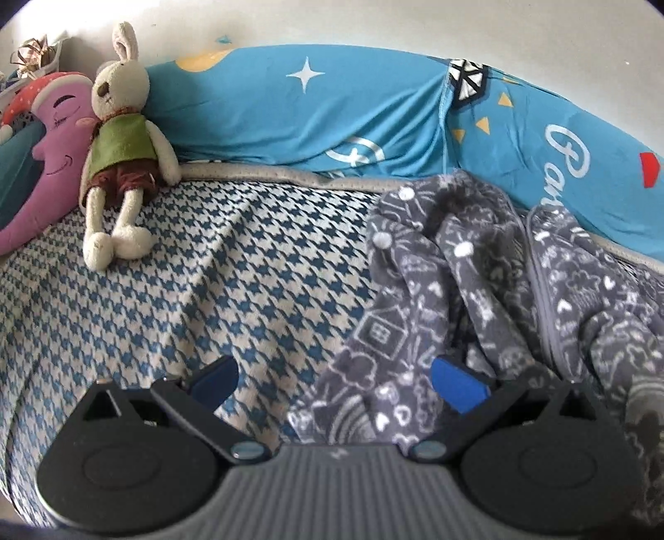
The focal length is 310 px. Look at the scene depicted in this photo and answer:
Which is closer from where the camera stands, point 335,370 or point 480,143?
point 335,370

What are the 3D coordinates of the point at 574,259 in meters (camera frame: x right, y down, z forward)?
(0.208, -0.022, 0.212)

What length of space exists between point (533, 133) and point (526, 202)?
0.09 meters

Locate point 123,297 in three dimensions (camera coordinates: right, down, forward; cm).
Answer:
(-22.0, 1.4, 26.0)

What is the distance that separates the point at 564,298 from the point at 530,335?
0.135ft

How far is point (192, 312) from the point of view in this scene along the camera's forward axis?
24.6cm

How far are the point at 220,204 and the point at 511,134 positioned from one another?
0.36 metres

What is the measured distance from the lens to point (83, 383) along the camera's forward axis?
0.20m

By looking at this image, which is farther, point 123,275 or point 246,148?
point 246,148

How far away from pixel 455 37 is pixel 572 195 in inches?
10.31

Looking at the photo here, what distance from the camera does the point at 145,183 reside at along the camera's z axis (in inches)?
12.31

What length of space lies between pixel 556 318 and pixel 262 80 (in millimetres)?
413

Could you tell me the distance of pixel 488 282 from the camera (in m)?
0.22

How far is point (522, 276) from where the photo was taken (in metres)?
0.24

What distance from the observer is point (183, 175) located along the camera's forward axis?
1.221ft

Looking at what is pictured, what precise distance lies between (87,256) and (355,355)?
303 millimetres

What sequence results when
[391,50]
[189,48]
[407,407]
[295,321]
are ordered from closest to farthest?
[407,407] < [295,321] < [391,50] < [189,48]

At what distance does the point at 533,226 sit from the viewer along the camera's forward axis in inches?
11.27

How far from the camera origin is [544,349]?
183mm

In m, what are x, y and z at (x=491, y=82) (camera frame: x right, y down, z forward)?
(0.184, -0.240, 0.278)

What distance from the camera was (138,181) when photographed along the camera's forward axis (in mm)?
306

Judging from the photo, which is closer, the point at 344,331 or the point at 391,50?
the point at 344,331

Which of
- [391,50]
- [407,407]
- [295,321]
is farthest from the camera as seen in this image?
[391,50]
